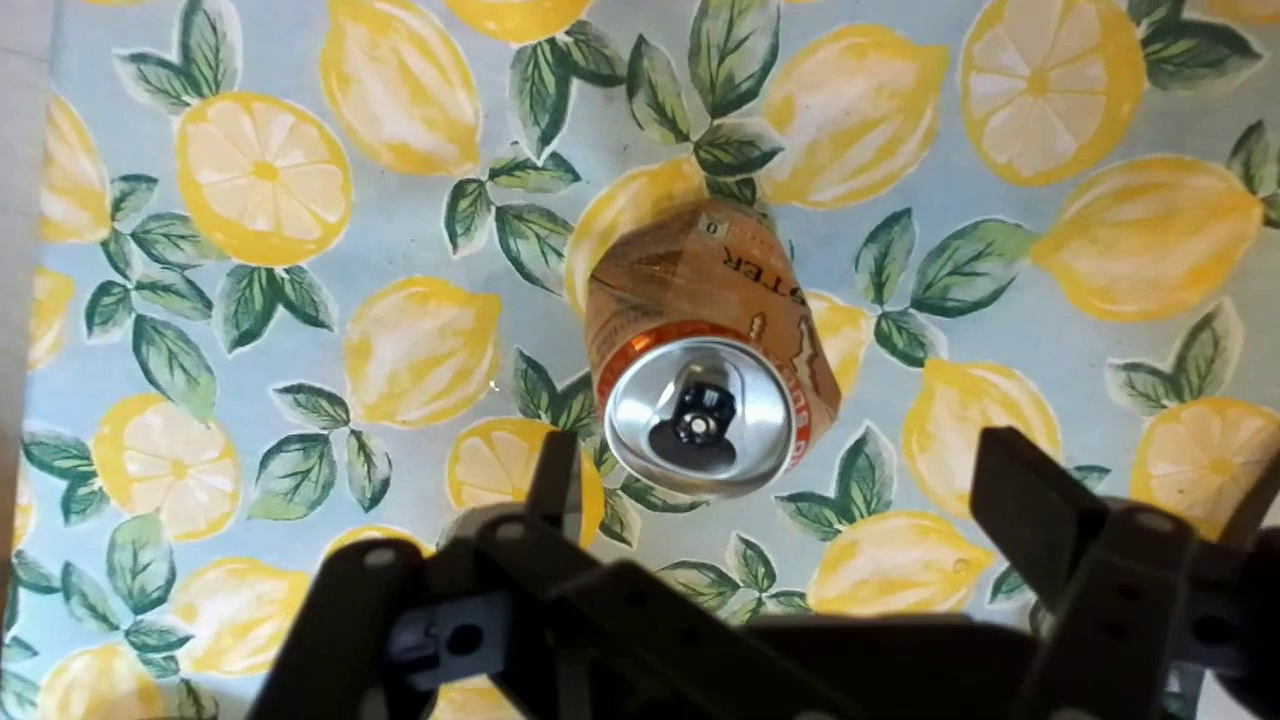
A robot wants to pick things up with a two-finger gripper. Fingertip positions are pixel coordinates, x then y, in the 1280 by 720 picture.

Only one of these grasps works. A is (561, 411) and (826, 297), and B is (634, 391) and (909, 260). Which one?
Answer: A

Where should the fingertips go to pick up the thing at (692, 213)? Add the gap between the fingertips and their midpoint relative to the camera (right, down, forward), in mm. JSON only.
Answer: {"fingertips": [[567, 393], [825, 311]], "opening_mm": 80, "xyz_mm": [14, -4, 217]}

